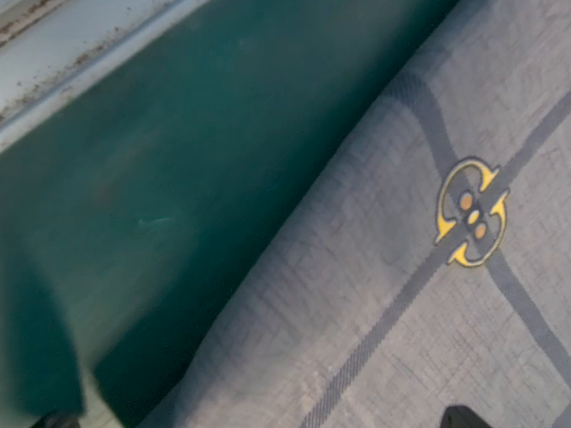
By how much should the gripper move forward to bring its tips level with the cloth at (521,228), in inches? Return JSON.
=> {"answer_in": 2.0}
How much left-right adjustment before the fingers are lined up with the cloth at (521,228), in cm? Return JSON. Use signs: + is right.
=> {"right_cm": 9.3}
